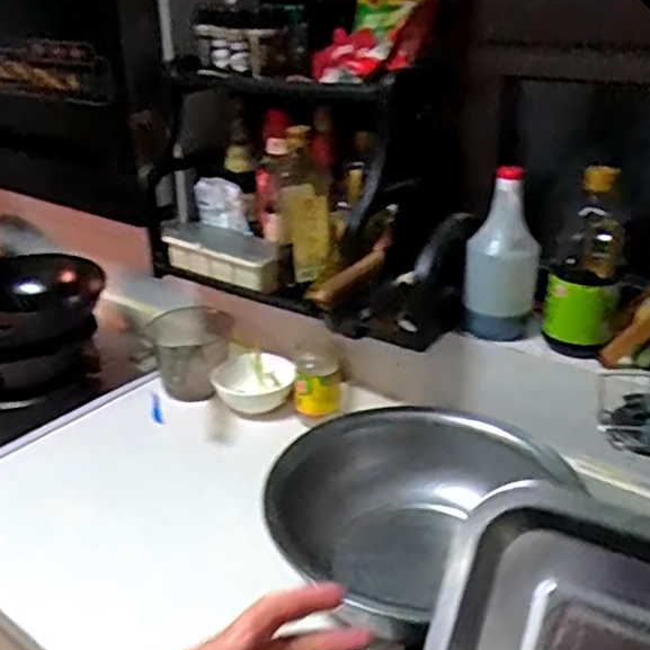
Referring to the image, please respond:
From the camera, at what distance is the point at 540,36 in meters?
0.849

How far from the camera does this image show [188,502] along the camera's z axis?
119.4cm

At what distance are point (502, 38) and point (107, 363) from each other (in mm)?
759

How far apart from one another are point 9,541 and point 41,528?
0.181 ft

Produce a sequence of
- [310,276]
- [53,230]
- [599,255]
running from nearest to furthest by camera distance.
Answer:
[599,255]
[310,276]
[53,230]

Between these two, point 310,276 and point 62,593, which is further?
point 62,593

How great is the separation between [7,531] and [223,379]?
0.443 meters

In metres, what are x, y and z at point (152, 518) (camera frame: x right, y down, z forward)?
(-0.294, 0.330, 1.200)

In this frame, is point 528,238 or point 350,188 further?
point 350,188

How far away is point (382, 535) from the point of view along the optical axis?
834 millimetres

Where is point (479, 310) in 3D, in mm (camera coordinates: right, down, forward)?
(196, -19, 894)

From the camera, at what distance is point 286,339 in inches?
45.42

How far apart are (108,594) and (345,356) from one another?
61.4 centimetres

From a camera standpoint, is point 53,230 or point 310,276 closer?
point 310,276

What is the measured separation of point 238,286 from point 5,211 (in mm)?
631

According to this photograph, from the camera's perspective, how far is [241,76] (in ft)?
3.237

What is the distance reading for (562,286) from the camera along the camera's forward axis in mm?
824

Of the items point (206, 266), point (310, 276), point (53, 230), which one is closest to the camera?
point (310, 276)

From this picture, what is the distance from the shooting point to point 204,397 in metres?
1.137

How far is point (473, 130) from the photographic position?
0.901 metres

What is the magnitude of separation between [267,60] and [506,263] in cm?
44.2

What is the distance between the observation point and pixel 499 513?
342 millimetres

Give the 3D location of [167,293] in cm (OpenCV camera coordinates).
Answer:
(-31.2, -6.2, 139.4)
